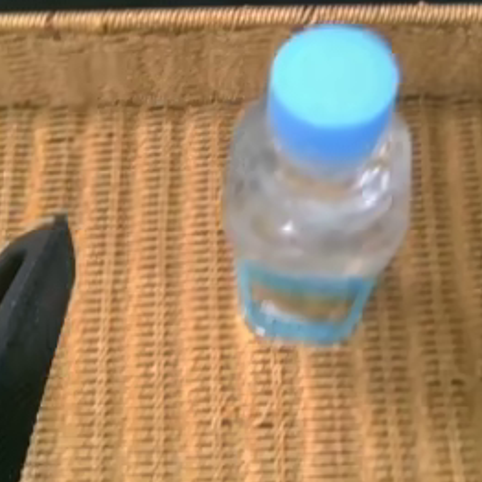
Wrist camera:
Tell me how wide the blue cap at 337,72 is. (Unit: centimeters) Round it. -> About 3 centimeters.
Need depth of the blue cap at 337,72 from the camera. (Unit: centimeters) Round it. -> About 14 centimeters.
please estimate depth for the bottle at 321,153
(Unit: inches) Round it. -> About 6 inches.
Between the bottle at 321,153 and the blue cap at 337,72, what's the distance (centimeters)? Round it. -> About 2 centimeters.
